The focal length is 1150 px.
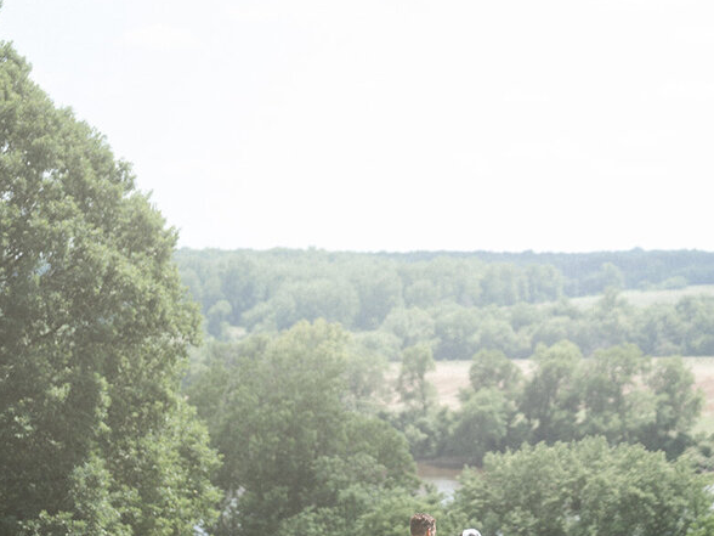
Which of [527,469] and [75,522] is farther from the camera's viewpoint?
[527,469]

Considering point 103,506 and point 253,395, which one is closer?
point 103,506

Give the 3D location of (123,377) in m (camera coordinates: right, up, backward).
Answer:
(-5.05, -2.38, -25.24)

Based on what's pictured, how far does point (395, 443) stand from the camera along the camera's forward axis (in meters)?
53.4

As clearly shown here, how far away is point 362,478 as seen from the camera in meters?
51.3

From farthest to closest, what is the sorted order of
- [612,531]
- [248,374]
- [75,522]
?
[248,374], [612,531], [75,522]

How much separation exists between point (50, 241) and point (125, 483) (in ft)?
19.0

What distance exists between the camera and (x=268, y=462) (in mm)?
50589

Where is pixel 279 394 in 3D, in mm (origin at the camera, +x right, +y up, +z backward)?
(-3560, -5891, -53705)

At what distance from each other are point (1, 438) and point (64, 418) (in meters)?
1.23

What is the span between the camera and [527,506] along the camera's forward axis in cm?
4945

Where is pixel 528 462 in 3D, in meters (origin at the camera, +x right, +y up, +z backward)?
(7.61, -8.60, -50.36)

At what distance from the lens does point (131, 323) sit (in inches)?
960

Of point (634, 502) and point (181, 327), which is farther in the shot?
point (634, 502)

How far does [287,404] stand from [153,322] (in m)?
28.2

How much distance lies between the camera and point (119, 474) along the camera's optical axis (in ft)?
82.8

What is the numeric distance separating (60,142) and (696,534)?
2925cm

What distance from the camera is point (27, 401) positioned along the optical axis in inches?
899

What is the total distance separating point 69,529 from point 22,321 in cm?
420

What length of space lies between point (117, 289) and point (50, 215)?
1.97 meters

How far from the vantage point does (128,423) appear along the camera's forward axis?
83.7ft

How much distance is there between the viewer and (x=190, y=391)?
52251 millimetres

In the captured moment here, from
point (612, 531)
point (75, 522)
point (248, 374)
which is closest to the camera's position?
point (75, 522)
